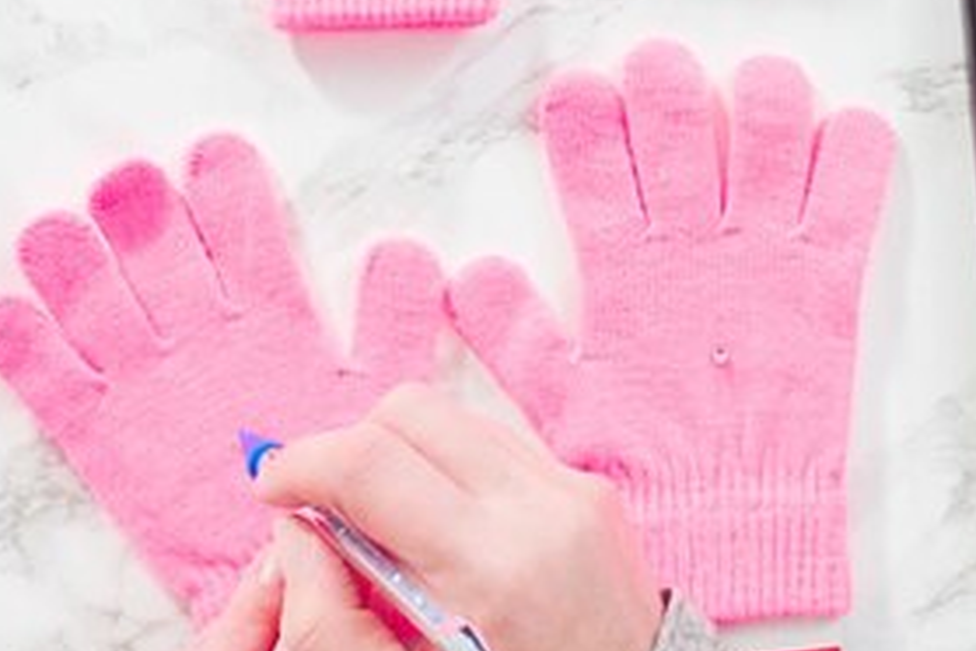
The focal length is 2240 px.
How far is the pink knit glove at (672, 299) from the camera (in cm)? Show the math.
Opposite edges: (676, 44), (676, 589)
True span: about 24.1 cm
Span in pixels = 589 - 44 = 545 px
Distance = focal length * true span / span in pixels = 2240 * 24.1 / 545 = 99.1 cm
